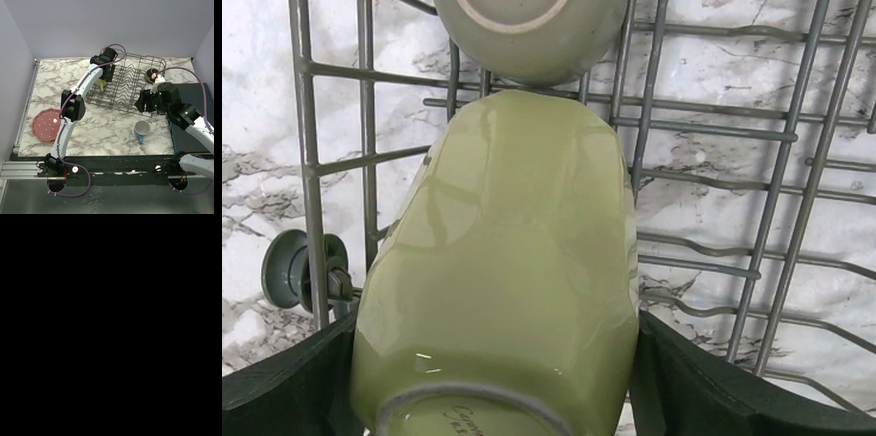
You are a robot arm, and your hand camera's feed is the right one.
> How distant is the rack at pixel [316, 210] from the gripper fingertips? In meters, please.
About 0.067 metres.
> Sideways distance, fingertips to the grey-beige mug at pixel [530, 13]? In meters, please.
Right 0.009 metres.
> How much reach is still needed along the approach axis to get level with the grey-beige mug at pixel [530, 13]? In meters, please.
About 0.062 metres.
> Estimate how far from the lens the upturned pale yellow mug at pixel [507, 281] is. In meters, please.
About 0.100 metres.
